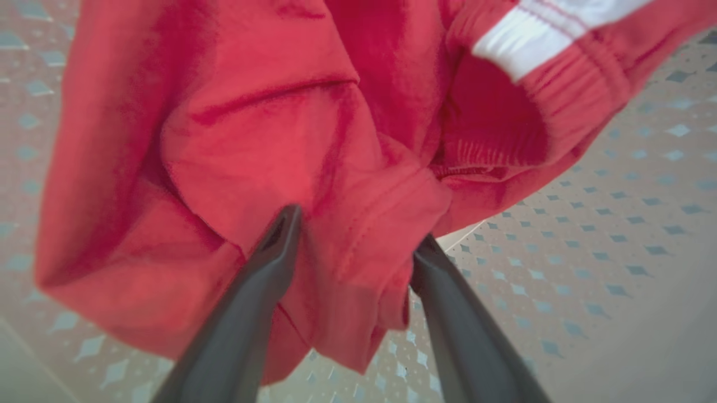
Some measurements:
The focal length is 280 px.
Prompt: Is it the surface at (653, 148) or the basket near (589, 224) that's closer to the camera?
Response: surface at (653, 148)

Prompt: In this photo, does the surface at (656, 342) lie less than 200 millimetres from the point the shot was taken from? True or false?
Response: true

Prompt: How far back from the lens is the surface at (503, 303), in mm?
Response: 156

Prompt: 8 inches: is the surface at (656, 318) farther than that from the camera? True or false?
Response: false

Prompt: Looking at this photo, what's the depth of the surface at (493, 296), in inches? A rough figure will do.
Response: 6

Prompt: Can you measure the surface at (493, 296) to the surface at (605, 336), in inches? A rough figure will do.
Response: 2

